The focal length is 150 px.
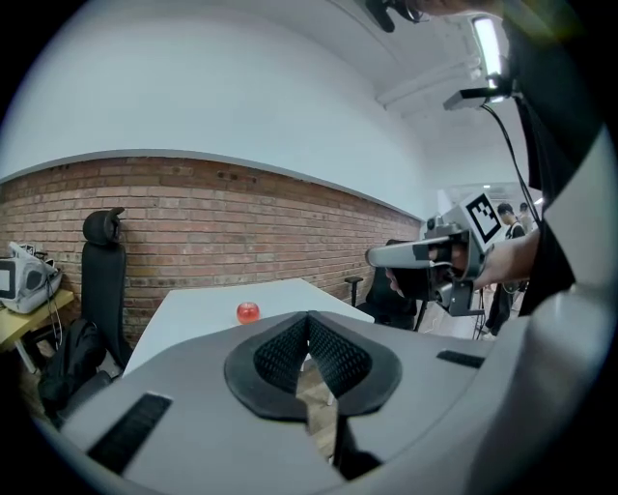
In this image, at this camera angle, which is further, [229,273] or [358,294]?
[358,294]

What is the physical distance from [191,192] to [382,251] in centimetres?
85.7

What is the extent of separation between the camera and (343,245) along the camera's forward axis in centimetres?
121.9

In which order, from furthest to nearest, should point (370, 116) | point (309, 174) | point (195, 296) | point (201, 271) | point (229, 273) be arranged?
1. point (370, 116)
2. point (309, 174)
3. point (229, 273)
4. point (201, 271)
5. point (195, 296)

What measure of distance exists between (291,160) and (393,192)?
1.228m

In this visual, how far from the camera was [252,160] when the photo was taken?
63.3cm

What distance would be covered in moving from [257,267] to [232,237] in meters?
0.227

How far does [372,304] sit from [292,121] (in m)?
1.593

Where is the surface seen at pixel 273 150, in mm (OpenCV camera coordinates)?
(-186, -509, 684)

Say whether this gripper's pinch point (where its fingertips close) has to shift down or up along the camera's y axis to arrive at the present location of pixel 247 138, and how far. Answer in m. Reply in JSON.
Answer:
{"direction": "up", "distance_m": 0.589}

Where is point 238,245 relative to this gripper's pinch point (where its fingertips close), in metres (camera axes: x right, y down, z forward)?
(-0.396, -0.058, 0.657)

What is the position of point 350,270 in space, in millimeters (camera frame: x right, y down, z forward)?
(380, 225, 1301)

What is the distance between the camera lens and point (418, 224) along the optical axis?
2375 mm

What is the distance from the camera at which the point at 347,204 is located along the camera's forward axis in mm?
1205

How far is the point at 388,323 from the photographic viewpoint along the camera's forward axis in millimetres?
959

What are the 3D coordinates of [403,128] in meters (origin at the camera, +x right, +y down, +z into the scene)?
(1.399, -1.746, 1.580)

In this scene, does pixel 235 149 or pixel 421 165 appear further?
pixel 421 165

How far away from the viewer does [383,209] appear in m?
1.561

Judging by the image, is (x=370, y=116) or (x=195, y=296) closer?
(x=195, y=296)

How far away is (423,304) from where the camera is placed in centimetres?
83.4

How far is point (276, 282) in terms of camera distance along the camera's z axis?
0.880m

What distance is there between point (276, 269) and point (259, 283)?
0.140 meters

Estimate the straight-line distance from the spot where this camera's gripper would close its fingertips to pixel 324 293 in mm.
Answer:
681

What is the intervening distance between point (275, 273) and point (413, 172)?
2383 mm

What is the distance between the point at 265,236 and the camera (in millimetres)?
845

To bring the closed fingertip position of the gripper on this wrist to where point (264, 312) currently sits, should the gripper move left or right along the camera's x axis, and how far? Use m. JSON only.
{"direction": "left", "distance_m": 0.185}

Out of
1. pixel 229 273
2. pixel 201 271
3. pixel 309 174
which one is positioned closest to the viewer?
pixel 201 271
